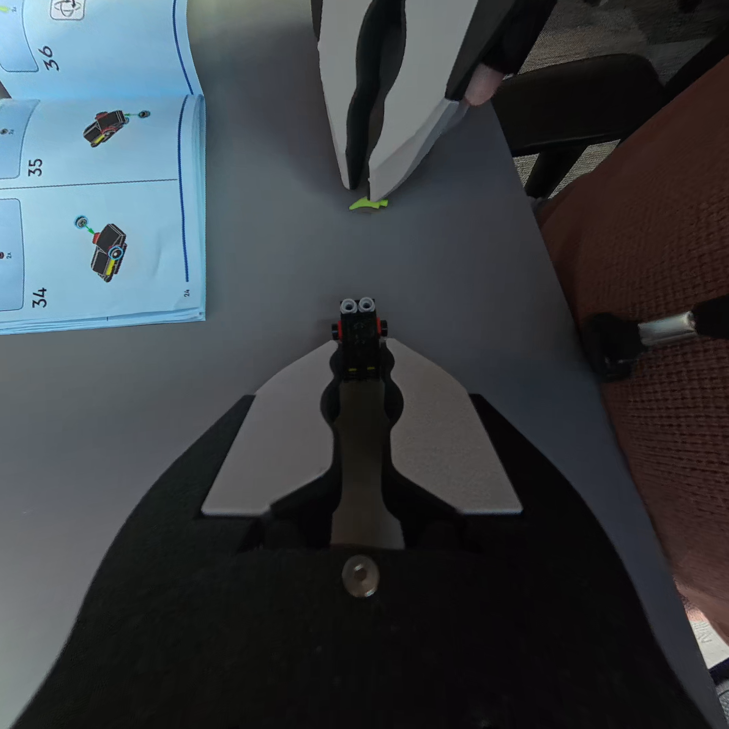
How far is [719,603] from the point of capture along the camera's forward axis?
0.131 meters

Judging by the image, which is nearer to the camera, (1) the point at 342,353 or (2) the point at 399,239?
(1) the point at 342,353

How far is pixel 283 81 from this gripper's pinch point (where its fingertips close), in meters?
0.173

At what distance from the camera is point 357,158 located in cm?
15.3

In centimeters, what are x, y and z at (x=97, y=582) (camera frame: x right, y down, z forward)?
(-4.5, 3.7, 5.2)

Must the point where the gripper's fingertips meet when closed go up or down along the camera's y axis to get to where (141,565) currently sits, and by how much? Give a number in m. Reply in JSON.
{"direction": "down", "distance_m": 0.045}

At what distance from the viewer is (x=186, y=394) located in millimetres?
147

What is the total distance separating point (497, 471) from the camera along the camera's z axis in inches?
2.79

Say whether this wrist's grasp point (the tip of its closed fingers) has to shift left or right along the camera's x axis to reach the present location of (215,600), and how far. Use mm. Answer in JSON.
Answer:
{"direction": "left", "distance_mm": 22}

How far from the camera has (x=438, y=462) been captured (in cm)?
7.3

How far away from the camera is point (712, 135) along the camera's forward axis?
12.2 centimetres

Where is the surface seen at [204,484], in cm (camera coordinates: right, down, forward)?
(-3.5, 2.6, 6.7)

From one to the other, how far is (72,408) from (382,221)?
7.07 inches

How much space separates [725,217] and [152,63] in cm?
27.3

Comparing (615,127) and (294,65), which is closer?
(294,65)

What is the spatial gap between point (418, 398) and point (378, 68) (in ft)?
0.478

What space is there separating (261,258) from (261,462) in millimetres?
124

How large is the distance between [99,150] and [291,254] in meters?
0.106

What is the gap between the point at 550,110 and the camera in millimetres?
312

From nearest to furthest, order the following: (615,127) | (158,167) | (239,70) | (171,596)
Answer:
(171,596) < (158,167) < (239,70) < (615,127)

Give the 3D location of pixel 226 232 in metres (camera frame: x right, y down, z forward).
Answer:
(-0.074, -0.071, 0.164)

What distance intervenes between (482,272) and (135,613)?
18.1 centimetres

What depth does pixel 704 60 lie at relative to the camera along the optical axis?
0.305 metres

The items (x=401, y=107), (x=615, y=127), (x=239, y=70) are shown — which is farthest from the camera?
(x=615, y=127)

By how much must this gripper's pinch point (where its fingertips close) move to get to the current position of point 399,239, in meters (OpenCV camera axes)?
(0.020, -0.060, 0.026)

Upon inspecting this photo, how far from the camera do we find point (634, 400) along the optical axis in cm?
14.1

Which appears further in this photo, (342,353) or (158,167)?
(158,167)
